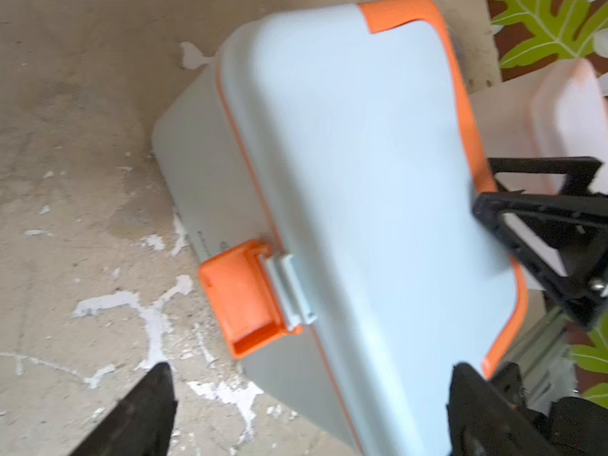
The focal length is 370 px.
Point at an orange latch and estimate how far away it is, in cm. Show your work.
Location: (233, 278)
Opposite edges: (229, 250), (268, 342)
Size in pixels = sqrt((268 - 229)**2 + (342 - 250)**2) = 100 px
Actual size ~ 4.3 cm
Distance from the camera = focal length * actual size / size in pixels = 370 * 4.3 / 100 = 15.9 cm
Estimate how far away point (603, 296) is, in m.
0.184
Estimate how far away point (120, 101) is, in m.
0.251
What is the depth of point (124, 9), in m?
0.260
